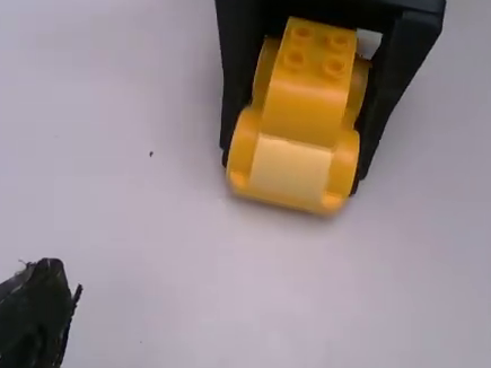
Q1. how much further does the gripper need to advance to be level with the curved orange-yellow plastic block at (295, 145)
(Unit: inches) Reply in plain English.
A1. The axial distance from the jaws to the curved orange-yellow plastic block at (295, 145) is 4in.

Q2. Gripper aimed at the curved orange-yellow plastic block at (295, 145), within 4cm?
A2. Yes

